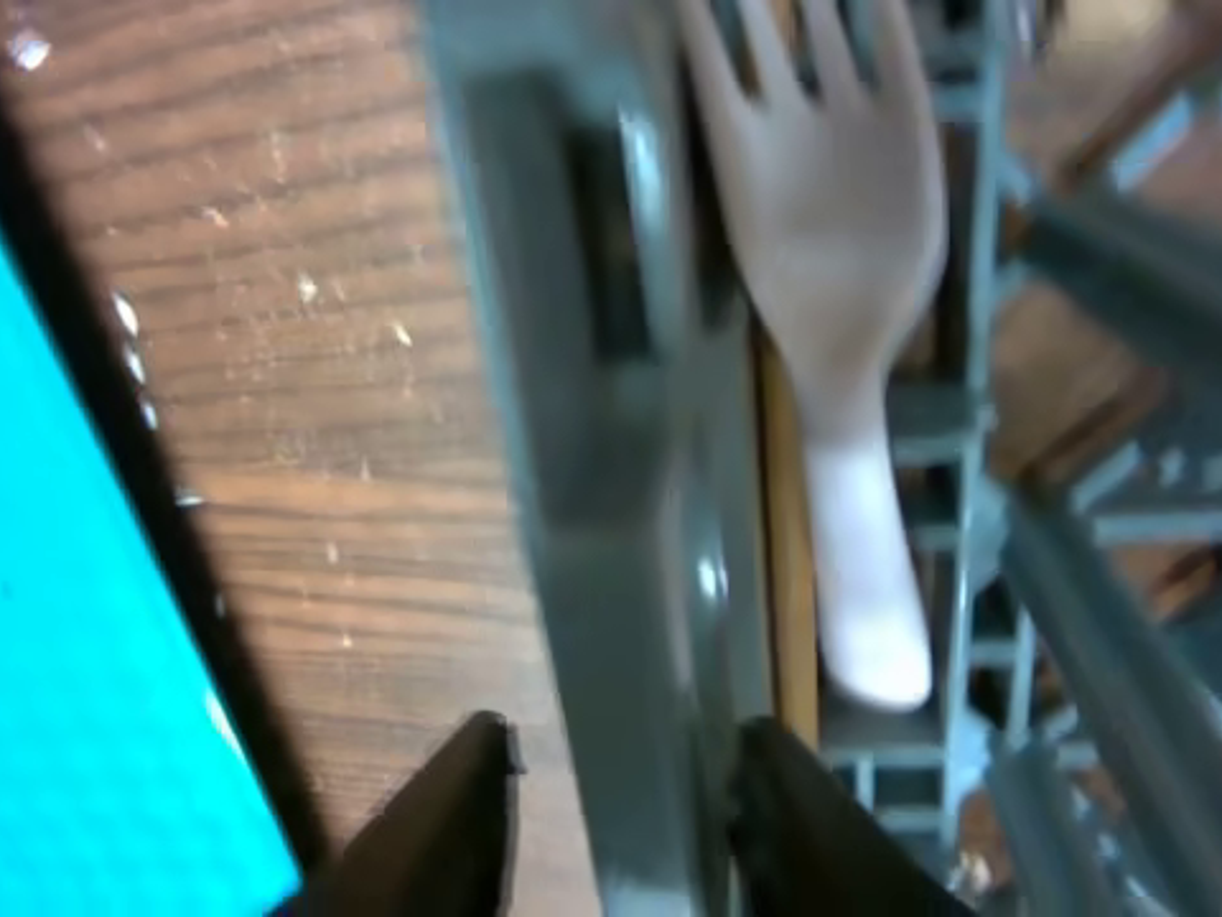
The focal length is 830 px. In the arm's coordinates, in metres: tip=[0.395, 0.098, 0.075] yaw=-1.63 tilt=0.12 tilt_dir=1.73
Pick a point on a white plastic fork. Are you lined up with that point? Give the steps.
White plastic fork: at (828, 169)
Spot straight below the gripper: (671, 457)
Gap right in the image ≈ 0.019 m
Gap up in the image ≈ 0.062 m
Image right, in the arm's axes = (cos(yaw), sin(yaw)) = (cos(-1.63), sin(-1.63)) = (-0.059, -0.998)
Image up, in the arm's axes = (-sin(yaw), cos(yaw)) = (0.998, -0.059)
Move = gap right × image right + gap up × image up = 0.019 × (-0.059, -0.998) + 0.062 × (0.998, -0.059) = (0.061, -0.023) m
New position = tip + move = (0.395, 0.098) + (0.061, -0.023) = (0.456, 0.075) m
Distance to move = √(0.061² + (-0.023)²) = 0.065 m
Lined up (within 0.02 m)? 0.065 ≥ 0.02, so no
